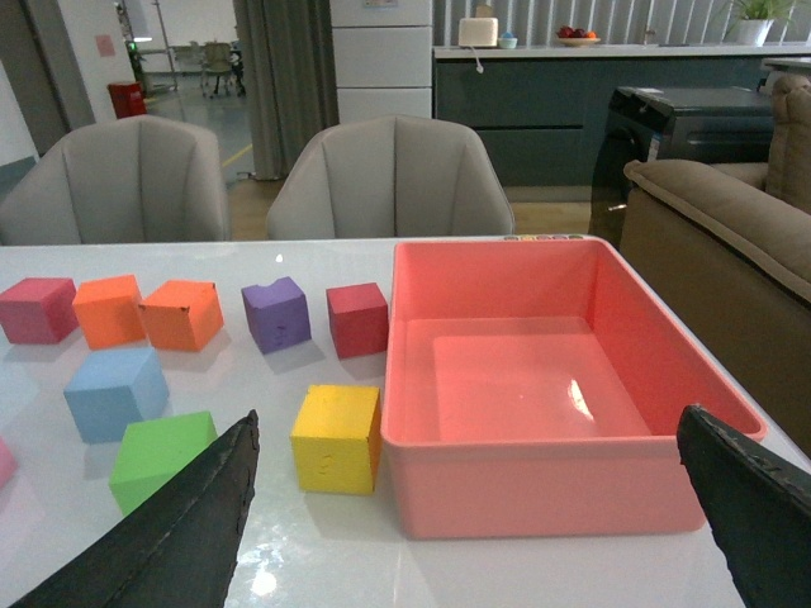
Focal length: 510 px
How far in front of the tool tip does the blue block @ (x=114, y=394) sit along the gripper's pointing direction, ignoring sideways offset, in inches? around 10.2 inches
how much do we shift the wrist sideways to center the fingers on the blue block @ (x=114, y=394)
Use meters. left 0.260 meters
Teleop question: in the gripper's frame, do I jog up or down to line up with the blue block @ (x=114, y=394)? down
